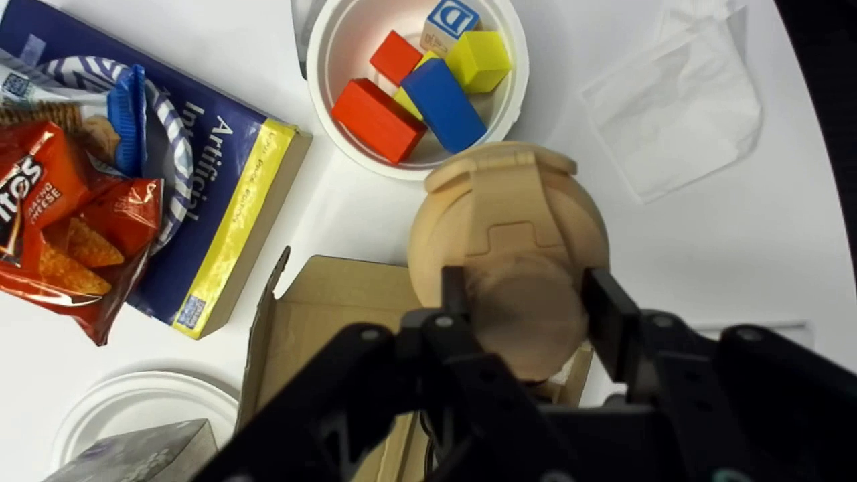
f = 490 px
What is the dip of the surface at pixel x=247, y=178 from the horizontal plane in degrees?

1

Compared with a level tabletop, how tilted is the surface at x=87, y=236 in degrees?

57

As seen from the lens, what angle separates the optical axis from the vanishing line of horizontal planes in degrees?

82

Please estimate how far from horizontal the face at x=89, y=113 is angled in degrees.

39

